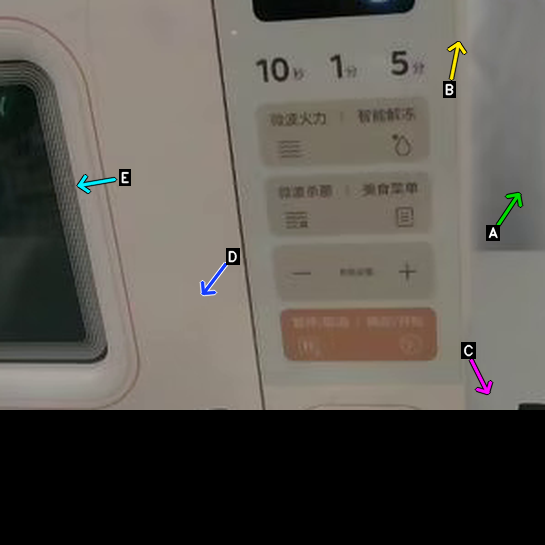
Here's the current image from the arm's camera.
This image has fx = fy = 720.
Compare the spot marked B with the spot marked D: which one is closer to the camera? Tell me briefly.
The spot marked B, it seems.

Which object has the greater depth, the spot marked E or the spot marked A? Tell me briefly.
The spot marked A sits farther back.

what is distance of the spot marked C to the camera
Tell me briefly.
Maybe 37.0 centimeters.

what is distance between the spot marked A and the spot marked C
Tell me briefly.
About 25.9 centimeters.

